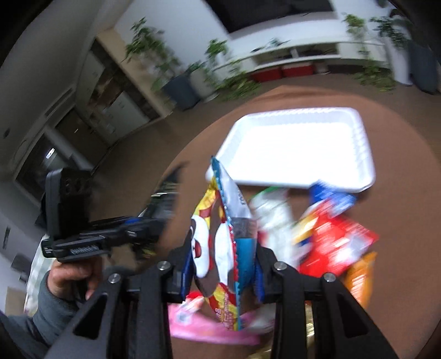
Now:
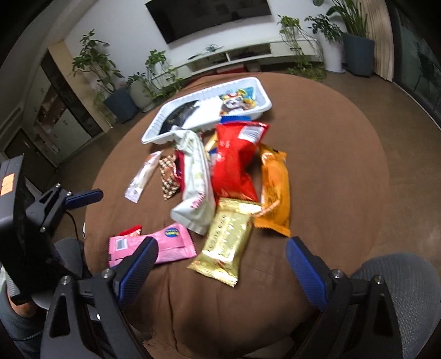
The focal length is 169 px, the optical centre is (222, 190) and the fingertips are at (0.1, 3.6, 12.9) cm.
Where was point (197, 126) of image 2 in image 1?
[283, 184]
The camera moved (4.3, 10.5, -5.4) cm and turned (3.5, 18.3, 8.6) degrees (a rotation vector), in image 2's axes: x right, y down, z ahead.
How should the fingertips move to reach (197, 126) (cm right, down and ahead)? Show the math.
Same point in image 1: (283, 184)
Lens distortion: small
With the camera's turn undone = (283, 184) rotated by (-3.5, -18.3, -8.6) degrees = (226, 190)
Shift in y = 190 - 126 = 64 px
Pixels from centre = 190 - 190 = 0 px
Depth = (focal length * move down - pixels from centre * move ahead) / shift = (169 * 10.5 - 0 * (-5.4)) / 64 = (1774.5 - 0) / 64 = 1774.5 / 64 = 27.7 cm
Right of the camera ≈ -4.4 cm
Down from the camera ≈ -11.2 cm
Offset = (right, down, depth) - fingertips = (-4.4, -11.2, 27.7) - (0.1, 3.6, 12.9) = (-4.5, -14.8, 14.8) cm
If I closed now, would that point be between the fingertips? no
